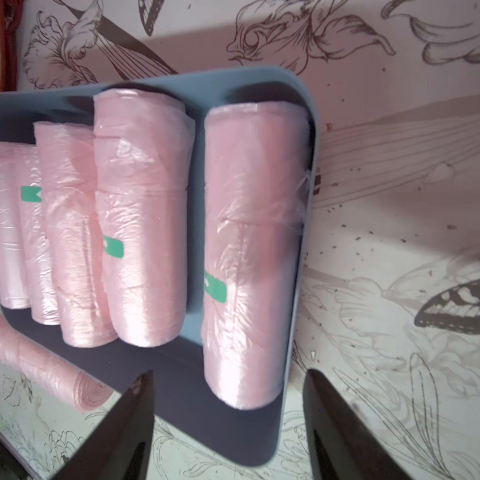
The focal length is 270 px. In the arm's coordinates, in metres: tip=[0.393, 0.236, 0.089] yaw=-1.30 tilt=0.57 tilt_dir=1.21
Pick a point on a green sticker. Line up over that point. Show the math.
Green sticker: at (215, 287)
Going straight down, the gripper lands at: (265, 343)
Error right in the picture ≈ -0.024 m
Error up in the picture ≈ 0.022 m
Picture right, in the arm's axes = (cos(yaw), sin(yaw)) = (cos(-1.30), sin(-1.30)) = (0.267, -0.964)
Picture up, in the arm's axes = (-sin(yaw), cos(yaw)) = (0.964, 0.267)
Move = error right * picture right + error up * picture up = -0.024 * (0.267, -0.964) + 0.022 * (0.964, 0.267) = (0.015, 0.029) m
Target = tip + move = (0.393, 0.236) + (0.015, 0.029) = (0.408, 0.265) m
Distance to move = sqrt(0.015^2 + 0.029^2) = 0.033 m
Lined up before the move (within 0.02 m)? 0.033 >= 0.02, so no
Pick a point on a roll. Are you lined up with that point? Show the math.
Roll: at (143, 125)
Going straight down, the gripper lands at: (265, 343)
Error right in the picture ≈ -0.064 m
Error up in the picture ≈ 0.096 m
Picture right, in the arm's axes = (cos(yaw), sin(yaw)) = (cos(-1.30), sin(-1.30)) = (0.267, -0.964)
Picture up, in the arm's axes = (-sin(yaw), cos(yaw)) = (0.964, 0.267)
Move = error right * picture right + error up * picture up = -0.064 * (0.267, -0.964) + 0.096 * (0.964, 0.267) = (0.075, 0.087) m
Target = tip + move = (0.393, 0.236) + (0.075, 0.087) = (0.468, 0.323) m
Distance to move = sqrt(0.075^2 + 0.087^2) = 0.115 m
Lined up (within 0.02 m)? 0.115 >= 0.02, so no
